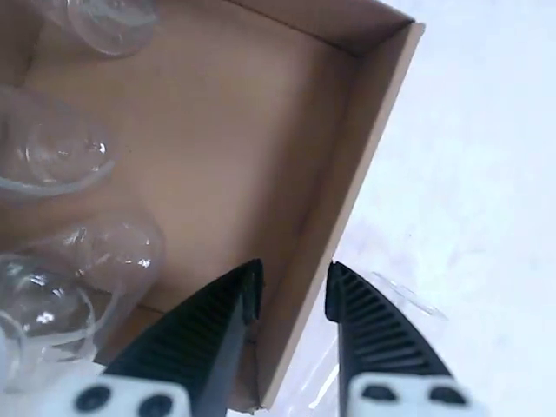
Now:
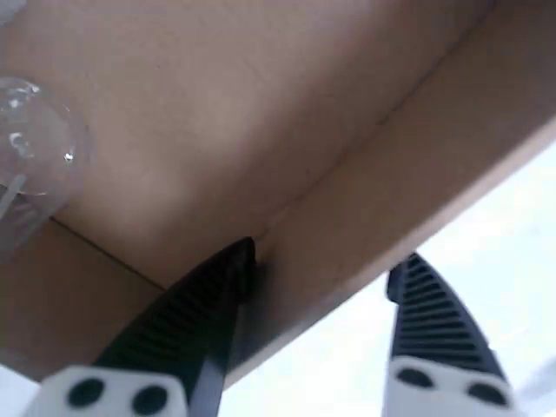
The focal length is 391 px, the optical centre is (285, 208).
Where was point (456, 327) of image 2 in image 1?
on the gripper
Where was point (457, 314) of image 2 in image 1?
on the gripper
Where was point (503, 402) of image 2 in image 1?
on the gripper
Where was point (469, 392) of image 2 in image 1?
on the gripper
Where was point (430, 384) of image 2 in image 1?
on the gripper
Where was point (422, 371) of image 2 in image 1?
on the gripper
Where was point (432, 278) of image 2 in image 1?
on the gripper
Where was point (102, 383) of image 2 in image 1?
on the gripper
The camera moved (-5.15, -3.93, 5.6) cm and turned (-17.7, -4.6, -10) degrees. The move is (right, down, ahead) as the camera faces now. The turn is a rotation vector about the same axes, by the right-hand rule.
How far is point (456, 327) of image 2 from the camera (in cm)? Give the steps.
In image 1: it moves with the camera, so can't triangulate
Depth by eye ≈ 8.8 cm
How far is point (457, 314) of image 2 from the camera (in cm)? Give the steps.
In image 1: it moves with the camera, so can't triangulate
Depth by eye ≈ 9.1 cm
